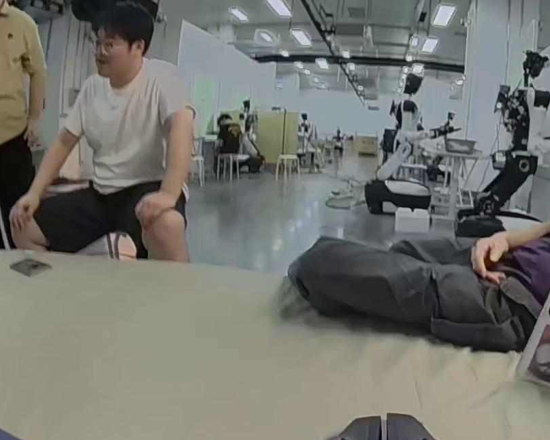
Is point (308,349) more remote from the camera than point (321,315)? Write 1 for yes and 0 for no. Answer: 0
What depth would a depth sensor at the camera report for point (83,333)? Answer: It's 63.9 cm away.
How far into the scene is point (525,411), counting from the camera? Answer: It's about 36.8 cm away.
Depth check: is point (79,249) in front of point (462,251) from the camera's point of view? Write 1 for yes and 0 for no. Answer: 0
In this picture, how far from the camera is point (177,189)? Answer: Roughly 123.8 cm from the viewpoint.
